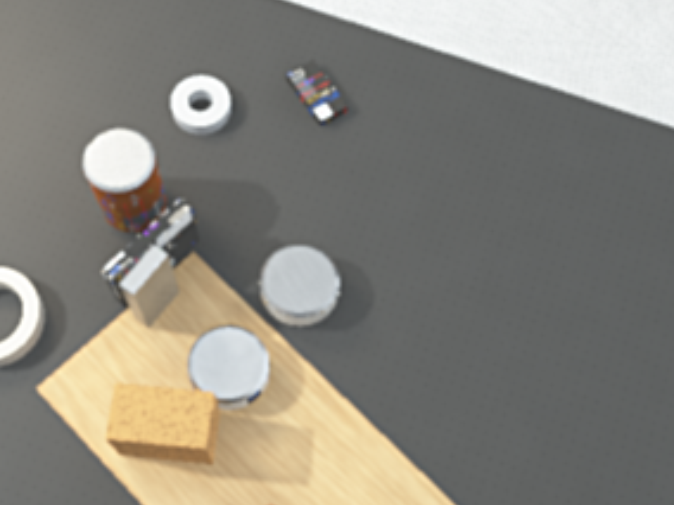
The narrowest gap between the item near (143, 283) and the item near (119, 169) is 3 inches.
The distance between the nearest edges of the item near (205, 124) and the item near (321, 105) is 3 inches.
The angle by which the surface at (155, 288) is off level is 89°.
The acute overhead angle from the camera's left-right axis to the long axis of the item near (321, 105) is 57°.
